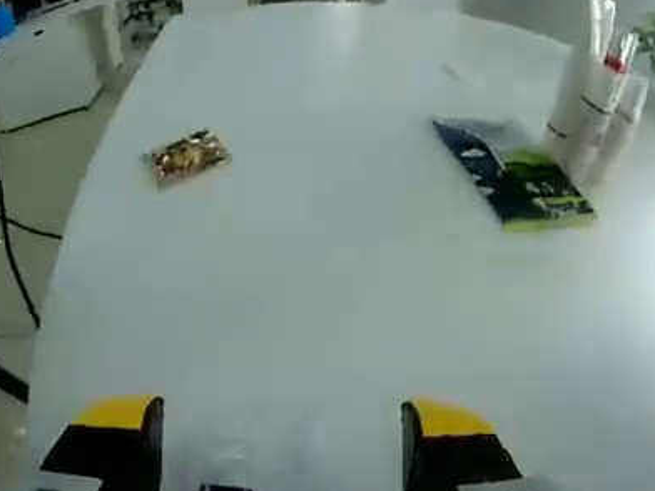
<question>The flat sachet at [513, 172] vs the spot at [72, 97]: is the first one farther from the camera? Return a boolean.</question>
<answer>False</answer>
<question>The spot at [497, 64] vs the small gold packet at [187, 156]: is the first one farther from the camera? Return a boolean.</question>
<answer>True</answer>
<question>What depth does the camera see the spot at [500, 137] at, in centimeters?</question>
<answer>Around 32.0 cm.</answer>
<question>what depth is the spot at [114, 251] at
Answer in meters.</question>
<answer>Around 0.203 m.</answer>
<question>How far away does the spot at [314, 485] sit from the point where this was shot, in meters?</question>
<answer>Around 0.126 m.</answer>
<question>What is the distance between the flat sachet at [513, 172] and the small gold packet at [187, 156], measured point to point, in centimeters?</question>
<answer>Around 28.3 cm.</answer>
